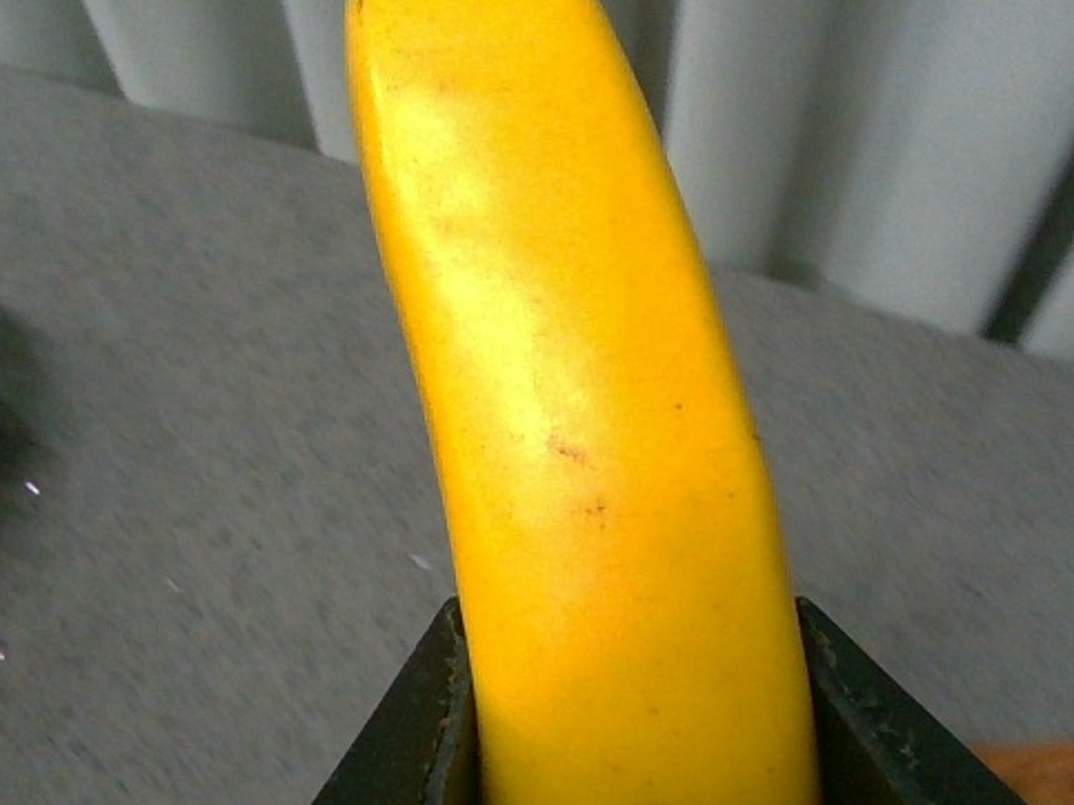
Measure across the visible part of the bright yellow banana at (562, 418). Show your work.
Actual size ~ 2.9 cm
Edges: (433, 439), (740, 390)
Size in pixels = sqrt((740 - 433)**2 + (439 - 390)**2) = 311 px
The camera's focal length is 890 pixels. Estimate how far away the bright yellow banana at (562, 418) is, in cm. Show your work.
Distance from the camera = focal length * actual size / size in pixels = 890 * 2.9 / 311 = 8.3 cm
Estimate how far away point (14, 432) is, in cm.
37.6
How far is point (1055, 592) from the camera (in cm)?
30.4
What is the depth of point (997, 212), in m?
0.347
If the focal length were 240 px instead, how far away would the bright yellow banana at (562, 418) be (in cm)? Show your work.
Distance from the camera = focal length * actual size / size in pixels = 240 * 2.9 / 311 = 2.2 cm
